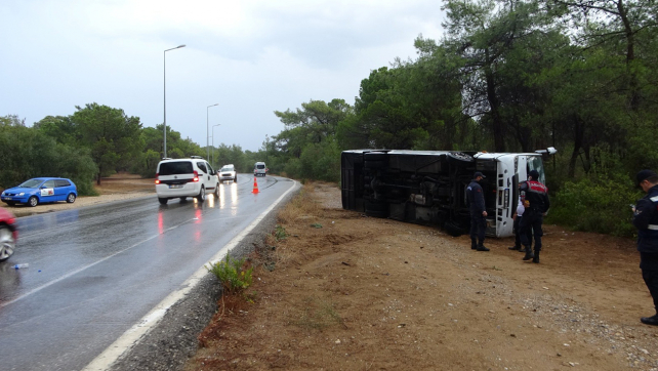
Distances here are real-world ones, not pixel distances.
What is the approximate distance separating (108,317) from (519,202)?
8.90m

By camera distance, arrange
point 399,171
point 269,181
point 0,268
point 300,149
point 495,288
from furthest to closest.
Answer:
point 300,149
point 269,181
point 399,171
point 0,268
point 495,288

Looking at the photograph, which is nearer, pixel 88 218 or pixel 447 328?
pixel 447 328

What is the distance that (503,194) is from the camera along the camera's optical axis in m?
10.2

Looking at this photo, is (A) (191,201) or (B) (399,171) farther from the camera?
(A) (191,201)

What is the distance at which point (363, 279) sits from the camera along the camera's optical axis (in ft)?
20.5

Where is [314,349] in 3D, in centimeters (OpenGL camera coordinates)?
(-13, -148, -399)

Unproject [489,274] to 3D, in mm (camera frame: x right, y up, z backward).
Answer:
(2599, -1436, -7170)

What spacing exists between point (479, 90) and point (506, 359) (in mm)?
17023

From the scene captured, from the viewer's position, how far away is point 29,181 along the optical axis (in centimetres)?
2183

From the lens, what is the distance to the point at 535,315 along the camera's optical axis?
494cm

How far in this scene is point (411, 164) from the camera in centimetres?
1237

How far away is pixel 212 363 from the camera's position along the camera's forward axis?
3.73m

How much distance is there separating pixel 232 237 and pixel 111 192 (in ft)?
97.9

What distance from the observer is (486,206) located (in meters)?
10.8

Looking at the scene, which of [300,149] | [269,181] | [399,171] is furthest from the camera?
[300,149]

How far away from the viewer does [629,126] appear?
1171cm

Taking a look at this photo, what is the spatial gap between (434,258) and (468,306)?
2968 mm

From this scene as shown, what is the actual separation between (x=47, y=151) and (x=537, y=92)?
28.7 metres

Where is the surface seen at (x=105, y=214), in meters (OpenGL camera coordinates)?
(-7.89, -1.03, -15.64)

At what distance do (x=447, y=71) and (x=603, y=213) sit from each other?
8.85 m

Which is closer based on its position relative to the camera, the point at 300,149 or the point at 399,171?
the point at 399,171

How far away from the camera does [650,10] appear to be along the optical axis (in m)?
12.4
